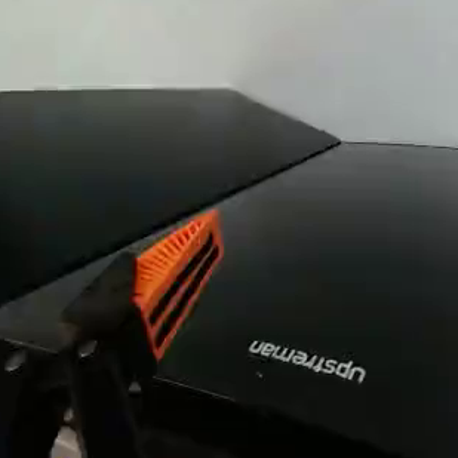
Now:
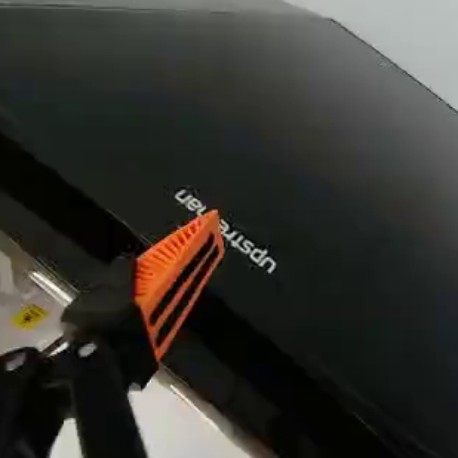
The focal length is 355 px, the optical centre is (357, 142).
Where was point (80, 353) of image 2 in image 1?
on the gripper
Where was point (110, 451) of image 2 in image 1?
on the gripper
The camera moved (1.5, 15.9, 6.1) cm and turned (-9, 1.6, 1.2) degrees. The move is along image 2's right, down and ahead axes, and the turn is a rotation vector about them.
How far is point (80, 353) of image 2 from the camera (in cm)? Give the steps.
Match in image 1: it moves with the camera, so can't triangulate
Depth: about 10.0 cm
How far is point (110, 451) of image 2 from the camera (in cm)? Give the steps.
Match in image 1: it moves with the camera, so can't triangulate
Depth: about 7.9 cm
